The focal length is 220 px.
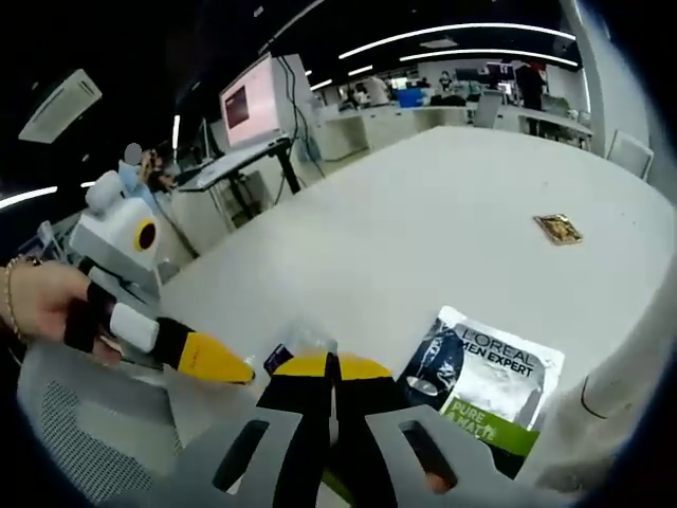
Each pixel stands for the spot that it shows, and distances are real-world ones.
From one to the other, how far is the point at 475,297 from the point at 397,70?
18.084ft

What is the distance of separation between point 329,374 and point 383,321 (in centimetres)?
10.3

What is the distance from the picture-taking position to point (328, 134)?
313.7 centimetres

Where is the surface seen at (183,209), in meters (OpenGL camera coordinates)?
(-1.176, 0.366, -1.431)

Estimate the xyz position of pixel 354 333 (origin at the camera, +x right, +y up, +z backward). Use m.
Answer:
(0.017, -0.065, -0.179)

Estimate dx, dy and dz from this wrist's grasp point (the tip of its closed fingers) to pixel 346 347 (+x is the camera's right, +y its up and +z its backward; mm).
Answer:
(-2, -19, -43)

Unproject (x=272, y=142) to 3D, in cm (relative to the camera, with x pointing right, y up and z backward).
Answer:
(-15.0, 27.3, -47.6)

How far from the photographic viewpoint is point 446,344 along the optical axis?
142 mm

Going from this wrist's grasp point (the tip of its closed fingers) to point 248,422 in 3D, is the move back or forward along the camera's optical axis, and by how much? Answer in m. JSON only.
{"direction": "back", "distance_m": 0.078}

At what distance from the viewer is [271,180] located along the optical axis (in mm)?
1826

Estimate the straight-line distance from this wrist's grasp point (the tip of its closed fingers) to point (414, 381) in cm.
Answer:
5.2

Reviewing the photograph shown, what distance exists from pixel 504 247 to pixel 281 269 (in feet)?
0.887

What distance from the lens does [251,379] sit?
0.381 ft

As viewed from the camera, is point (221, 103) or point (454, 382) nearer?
point (454, 382)

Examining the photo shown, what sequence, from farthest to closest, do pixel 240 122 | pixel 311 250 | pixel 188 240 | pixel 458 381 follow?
pixel 188 240, pixel 240 122, pixel 311 250, pixel 458 381

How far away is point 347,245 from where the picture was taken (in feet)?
0.931

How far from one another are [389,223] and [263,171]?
1.749 meters

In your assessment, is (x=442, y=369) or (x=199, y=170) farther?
(x=199, y=170)

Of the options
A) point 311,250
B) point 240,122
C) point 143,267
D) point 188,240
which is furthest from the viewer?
point 188,240

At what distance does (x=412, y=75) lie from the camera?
11.648ft

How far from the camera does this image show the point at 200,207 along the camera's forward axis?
1.469 metres

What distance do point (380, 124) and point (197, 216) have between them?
2231mm

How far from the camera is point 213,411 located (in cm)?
14.2

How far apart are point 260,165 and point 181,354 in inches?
75.11

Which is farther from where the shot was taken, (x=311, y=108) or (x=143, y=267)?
(x=311, y=108)

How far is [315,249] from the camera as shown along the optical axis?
0.298m

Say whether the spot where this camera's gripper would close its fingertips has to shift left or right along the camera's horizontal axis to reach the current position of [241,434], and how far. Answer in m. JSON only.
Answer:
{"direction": "left", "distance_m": 0.038}
